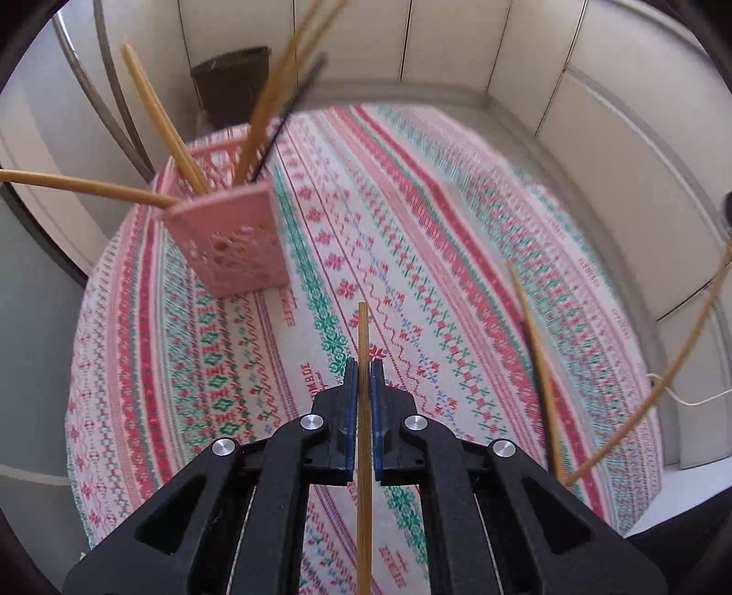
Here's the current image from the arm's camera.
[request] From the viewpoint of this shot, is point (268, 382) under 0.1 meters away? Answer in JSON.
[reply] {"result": false}
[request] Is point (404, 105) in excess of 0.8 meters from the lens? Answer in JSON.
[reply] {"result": false}
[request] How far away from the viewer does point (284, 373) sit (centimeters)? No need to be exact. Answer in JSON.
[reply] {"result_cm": 19}
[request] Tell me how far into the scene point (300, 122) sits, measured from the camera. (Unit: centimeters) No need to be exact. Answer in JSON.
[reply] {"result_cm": 35}
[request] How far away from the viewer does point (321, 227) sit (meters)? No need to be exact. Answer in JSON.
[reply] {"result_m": 0.26}
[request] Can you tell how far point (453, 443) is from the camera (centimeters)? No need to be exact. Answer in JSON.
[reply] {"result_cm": 7}
